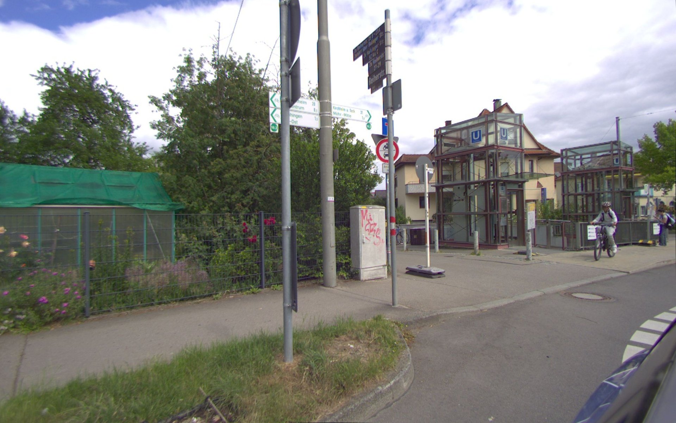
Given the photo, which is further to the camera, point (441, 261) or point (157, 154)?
point (441, 261)

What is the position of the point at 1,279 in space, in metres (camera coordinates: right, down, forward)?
(-4.33, 0.90, 4.56)

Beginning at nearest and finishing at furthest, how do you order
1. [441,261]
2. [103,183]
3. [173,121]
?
[103,183] < [173,121] < [441,261]

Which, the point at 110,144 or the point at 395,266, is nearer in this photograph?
the point at 395,266

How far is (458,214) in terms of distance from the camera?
48.0ft

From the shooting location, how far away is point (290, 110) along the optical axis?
10.0 ft

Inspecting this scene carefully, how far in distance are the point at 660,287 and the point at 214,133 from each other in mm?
10609

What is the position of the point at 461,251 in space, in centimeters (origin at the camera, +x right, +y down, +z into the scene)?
(463, 154, 1268)

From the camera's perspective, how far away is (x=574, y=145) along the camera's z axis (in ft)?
67.3

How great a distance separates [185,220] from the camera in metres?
9.64

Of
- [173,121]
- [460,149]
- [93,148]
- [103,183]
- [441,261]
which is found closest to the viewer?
[103,183]

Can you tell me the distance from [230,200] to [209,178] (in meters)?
0.89

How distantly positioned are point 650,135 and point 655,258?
34.4 meters

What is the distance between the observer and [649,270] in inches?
342

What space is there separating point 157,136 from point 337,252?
19.8ft

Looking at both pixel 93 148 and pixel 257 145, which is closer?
pixel 257 145

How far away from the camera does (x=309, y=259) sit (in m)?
7.23

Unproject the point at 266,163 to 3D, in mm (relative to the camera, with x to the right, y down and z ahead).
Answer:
(-1672, -1056, 8698)

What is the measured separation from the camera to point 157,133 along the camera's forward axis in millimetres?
9605

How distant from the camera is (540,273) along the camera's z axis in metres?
7.95

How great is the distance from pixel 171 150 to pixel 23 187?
3.24 metres

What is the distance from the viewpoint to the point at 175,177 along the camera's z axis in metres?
8.19

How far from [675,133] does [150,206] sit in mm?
43754
